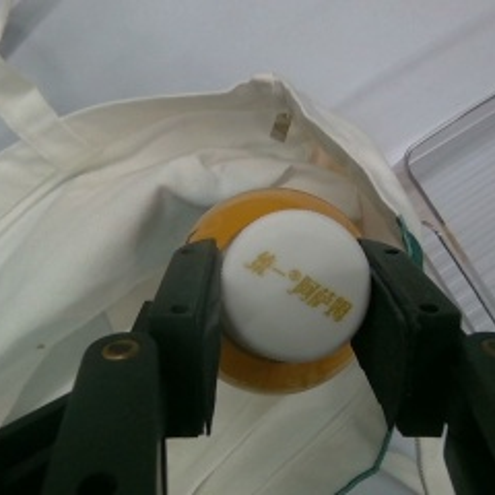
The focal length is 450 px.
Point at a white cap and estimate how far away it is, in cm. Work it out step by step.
Location: (295, 273)
Opposite edges: (294, 211), (294, 361)
Span in pixels = 361 - 211 = 150 px
True span: about 3.0 cm
Depth = focal length * true span / span in pixels = 450 * 3.0 / 150 = 9.0 cm
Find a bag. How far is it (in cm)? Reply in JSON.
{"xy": [19, 275], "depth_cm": 19.4}
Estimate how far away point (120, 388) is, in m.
0.061
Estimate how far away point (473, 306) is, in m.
0.281
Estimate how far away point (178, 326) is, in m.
0.072
